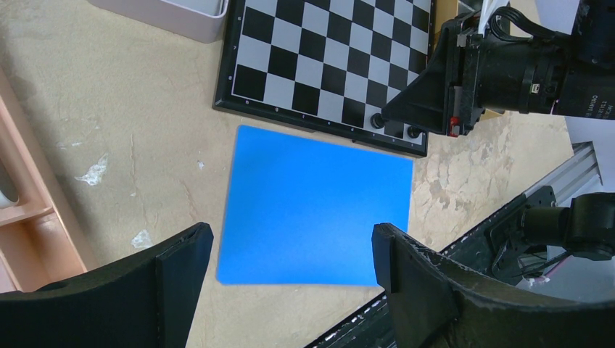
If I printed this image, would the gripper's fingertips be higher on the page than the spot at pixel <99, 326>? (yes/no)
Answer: yes
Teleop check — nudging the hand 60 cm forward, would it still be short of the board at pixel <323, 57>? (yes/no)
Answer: no
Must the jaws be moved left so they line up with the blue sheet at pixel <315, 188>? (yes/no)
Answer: no
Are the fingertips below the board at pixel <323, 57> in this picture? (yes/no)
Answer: yes
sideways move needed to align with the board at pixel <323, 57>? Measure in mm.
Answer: right by 21 mm
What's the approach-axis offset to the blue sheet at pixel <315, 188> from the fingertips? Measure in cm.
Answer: 14.5 cm
